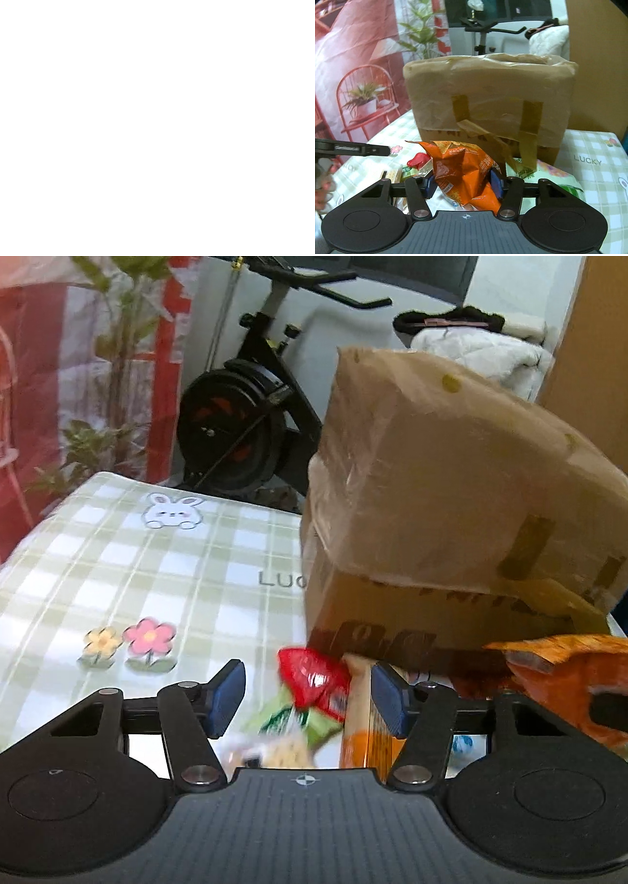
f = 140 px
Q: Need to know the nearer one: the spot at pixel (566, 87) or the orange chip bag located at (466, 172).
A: orange chip bag located at (466, 172)
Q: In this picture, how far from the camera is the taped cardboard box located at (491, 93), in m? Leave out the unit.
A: 0.201
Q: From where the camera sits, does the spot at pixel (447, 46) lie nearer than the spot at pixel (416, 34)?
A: No.
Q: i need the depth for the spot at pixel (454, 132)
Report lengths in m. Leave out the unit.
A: 0.276
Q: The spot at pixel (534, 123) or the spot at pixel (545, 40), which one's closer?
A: spot at pixel (534, 123)
